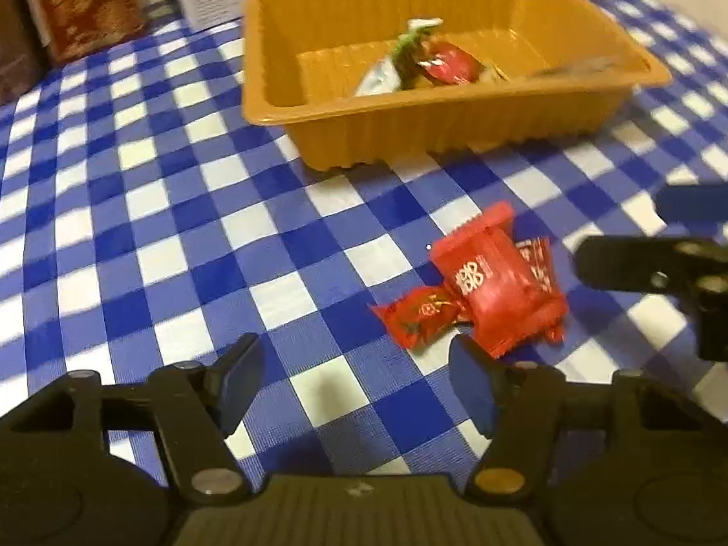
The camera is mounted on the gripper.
Operator: If both sat the same distance from one lamp, which of the orange tray @ x=315, y=33 or the red packet @ x=427, y=311 would cast the smaller shadow?
Robot: the red packet
Operator: Which one is the better candidate to cover up the other by being placed over it, the orange tray @ x=315, y=33 or the red packet @ x=427, y=311?
Robot: the orange tray
